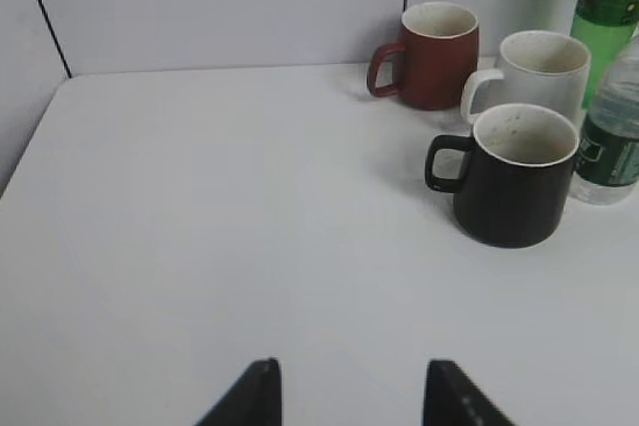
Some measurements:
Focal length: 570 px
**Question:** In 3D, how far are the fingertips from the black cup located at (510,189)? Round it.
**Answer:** The gap is 0.35 meters.

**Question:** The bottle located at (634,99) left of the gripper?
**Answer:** No.

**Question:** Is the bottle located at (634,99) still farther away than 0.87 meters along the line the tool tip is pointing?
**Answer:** No.

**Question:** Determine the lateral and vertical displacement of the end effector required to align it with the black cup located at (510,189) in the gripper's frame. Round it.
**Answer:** The gripper should go 0.13 meters right and 0.04 meters down.

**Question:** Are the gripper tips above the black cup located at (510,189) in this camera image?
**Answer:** No.

